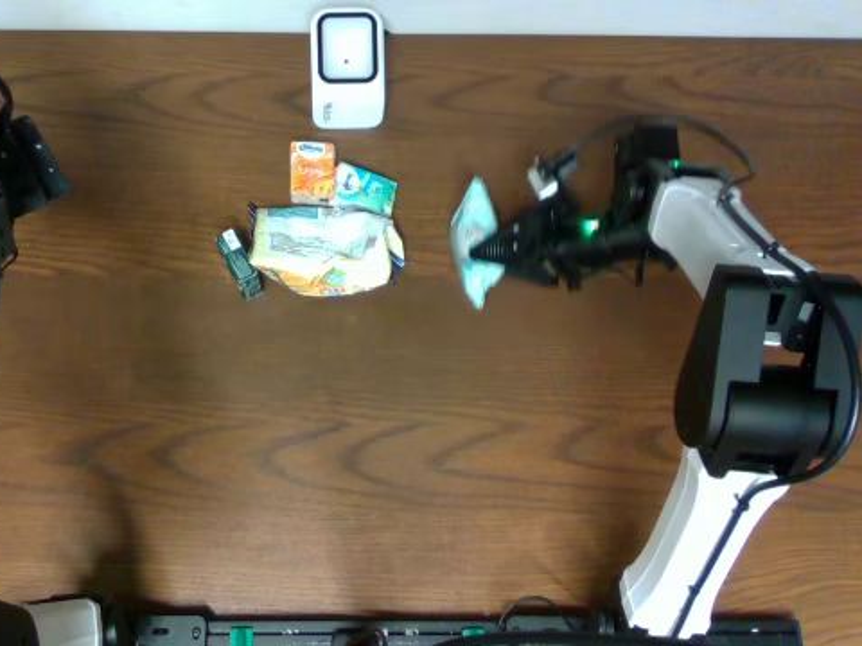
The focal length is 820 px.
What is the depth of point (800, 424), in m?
0.526
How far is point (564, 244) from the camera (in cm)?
82.8
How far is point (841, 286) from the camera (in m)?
0.524
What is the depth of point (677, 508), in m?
0.617
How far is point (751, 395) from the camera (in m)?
0.530
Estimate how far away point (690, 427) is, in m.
0.559
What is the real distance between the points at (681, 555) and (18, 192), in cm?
58.4
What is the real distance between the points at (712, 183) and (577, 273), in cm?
20.8
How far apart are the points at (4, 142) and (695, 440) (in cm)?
55.2
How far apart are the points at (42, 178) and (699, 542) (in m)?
0.586
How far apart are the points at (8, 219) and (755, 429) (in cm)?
50.4
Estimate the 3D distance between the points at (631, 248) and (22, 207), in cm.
55.8
